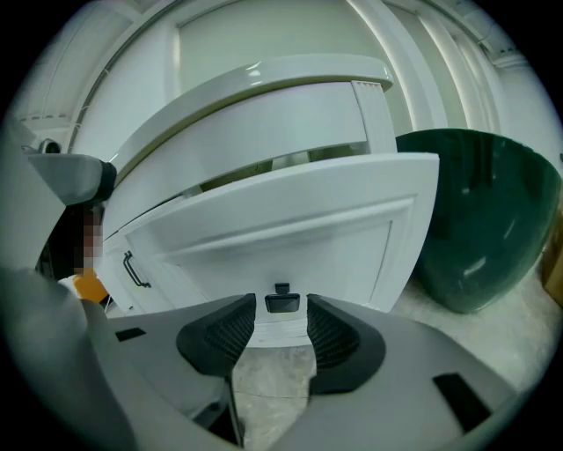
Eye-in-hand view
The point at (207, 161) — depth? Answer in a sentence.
The image puts the point at (207, 161) at a depth of 176 millimetres.
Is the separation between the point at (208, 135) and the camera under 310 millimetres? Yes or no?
Yes
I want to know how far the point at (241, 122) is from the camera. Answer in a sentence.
The point at (241, 122) appears at a camera distance of 152 millimetres.
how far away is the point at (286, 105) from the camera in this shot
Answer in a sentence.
The point at (286, 105) appears at a camera distance of 140 millimetres.
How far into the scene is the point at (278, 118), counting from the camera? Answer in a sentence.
The z-distance from the camera to the point at (278, 118) is 149 millimetres.
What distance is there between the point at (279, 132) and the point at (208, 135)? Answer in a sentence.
The 3D distance between the point at (279, 132) and the point at (208, 135) comes to 105 millimetres.
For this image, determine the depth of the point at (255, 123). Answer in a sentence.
From the viewpoint of this photo, the point at (255, 123) is 153 millimetres away.
